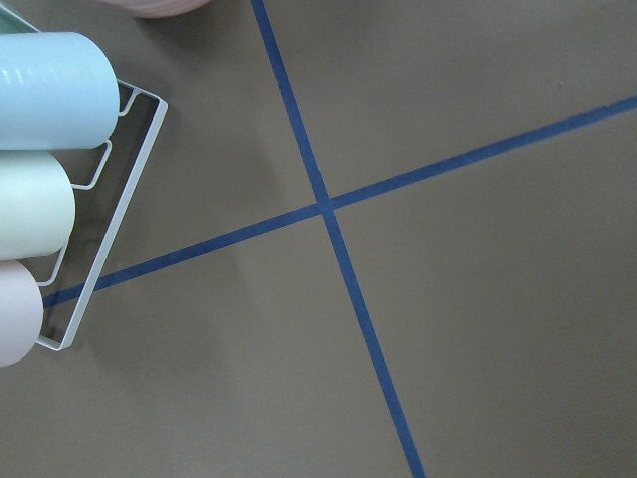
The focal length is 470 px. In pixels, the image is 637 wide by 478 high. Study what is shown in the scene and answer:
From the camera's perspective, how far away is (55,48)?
0.28 m

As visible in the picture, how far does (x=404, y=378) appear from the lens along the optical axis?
37.0cm

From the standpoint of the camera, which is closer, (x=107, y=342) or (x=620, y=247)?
(x=620, y=247)

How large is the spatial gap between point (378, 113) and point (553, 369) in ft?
0.80

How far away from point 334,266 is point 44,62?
0.24m

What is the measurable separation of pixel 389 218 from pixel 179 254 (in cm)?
17.5

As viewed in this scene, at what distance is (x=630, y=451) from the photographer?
1.161 ft

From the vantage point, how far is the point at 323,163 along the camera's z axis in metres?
0.38

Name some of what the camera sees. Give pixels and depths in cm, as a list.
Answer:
- cup rack (122,207): 39.0 cm

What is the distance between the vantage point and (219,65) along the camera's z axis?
392 millimetres

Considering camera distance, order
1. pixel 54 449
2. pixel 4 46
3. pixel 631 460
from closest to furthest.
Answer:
1. pixel 4 46
2. pixel 631 460
3. pixel 54 449

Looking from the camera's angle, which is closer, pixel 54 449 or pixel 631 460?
pixel 631 460

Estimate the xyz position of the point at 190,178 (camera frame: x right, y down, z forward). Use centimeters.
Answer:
(-10.7, -5.1, 39.0)

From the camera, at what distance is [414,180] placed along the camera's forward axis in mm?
374

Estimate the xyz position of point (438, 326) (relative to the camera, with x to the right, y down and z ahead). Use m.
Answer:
(0.095, 0.070, 0.369)

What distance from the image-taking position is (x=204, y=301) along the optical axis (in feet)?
1.27

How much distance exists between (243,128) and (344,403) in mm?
239

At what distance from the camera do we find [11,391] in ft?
1.30
